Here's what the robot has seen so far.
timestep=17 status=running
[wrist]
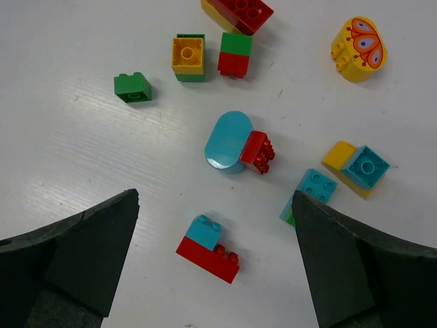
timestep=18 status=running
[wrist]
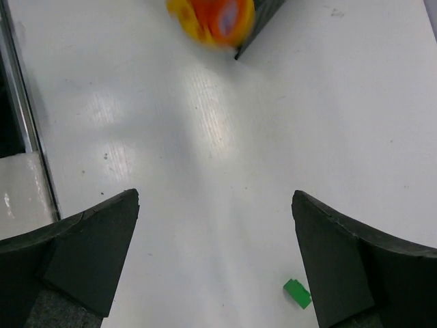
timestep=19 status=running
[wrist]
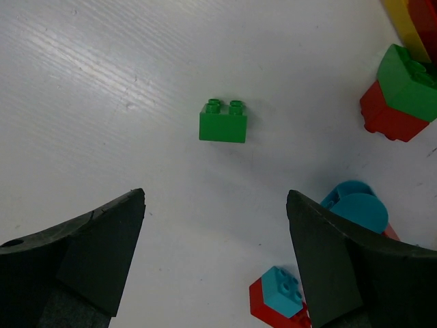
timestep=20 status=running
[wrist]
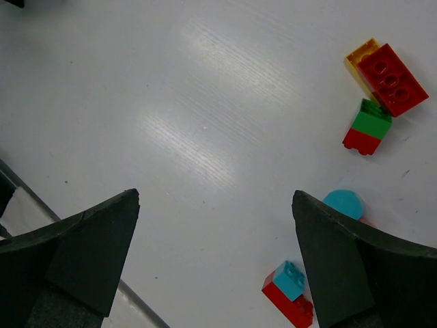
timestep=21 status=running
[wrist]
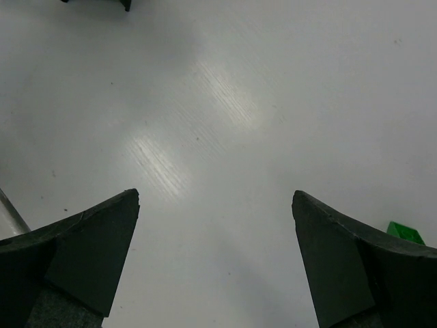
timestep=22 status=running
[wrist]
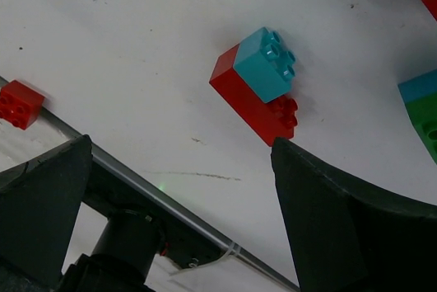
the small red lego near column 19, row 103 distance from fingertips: 20.0 centimetres
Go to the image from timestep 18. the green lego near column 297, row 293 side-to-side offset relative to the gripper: Right: 11.4 centimetres
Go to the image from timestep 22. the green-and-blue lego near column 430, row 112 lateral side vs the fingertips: Right
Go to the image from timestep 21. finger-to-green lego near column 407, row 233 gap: 28.5 centimetres
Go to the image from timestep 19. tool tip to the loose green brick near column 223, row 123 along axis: 5.3 centimetres
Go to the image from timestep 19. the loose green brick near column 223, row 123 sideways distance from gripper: Right: 0.5 centimetres
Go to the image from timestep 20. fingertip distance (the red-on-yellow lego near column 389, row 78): 21.9 centimetres
